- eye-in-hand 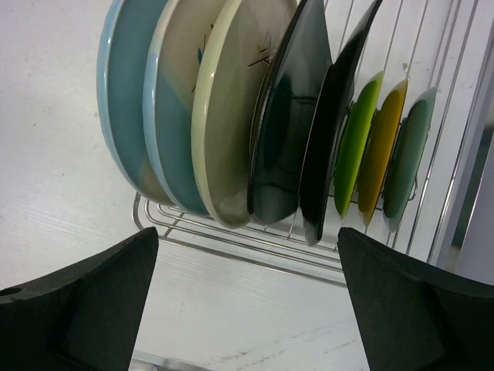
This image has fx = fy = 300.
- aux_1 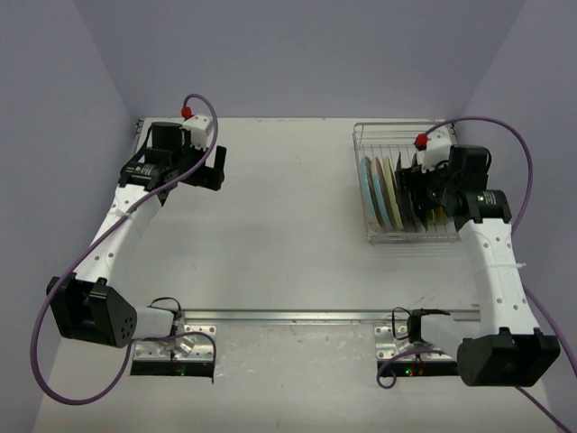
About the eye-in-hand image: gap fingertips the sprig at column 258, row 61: 13.2 cm
